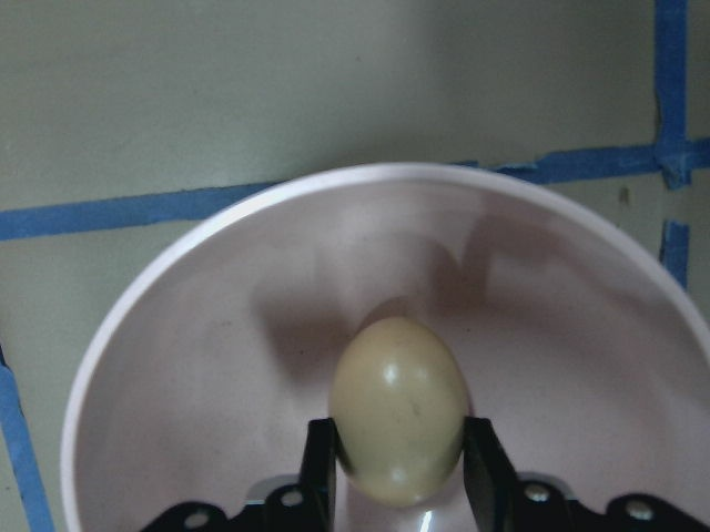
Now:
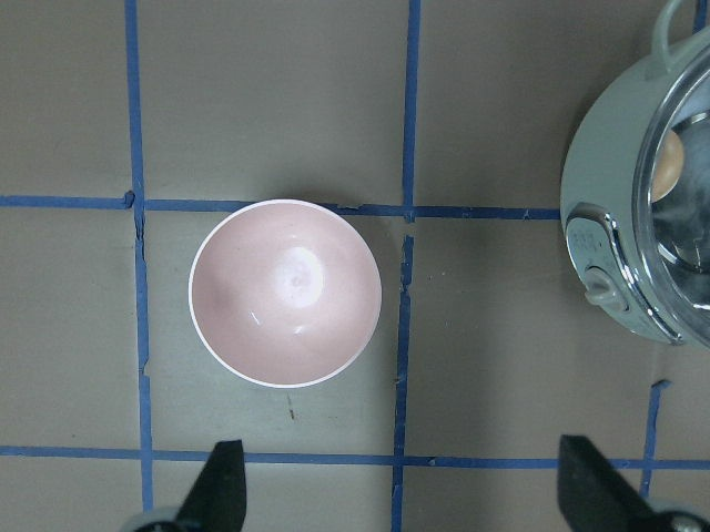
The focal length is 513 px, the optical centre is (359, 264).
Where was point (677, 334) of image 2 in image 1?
out of view
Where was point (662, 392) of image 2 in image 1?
out of view
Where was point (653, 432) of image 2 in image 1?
out of view
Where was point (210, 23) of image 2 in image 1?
out of view
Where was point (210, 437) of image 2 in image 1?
out of view
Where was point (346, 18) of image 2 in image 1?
out of view
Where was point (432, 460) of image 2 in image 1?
out of view
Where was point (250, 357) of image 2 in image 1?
out of view
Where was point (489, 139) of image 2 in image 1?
out of view
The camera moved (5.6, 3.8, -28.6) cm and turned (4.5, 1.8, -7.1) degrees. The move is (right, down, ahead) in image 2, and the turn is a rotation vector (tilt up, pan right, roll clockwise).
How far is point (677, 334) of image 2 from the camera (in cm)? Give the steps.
In image 1: out of view, so can't triangulate
Estimated depth ≈ 35.6 cm
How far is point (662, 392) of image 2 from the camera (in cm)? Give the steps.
In image 1: out of view, so can't triangulate
Estimated depth ≈ 48.1 cm
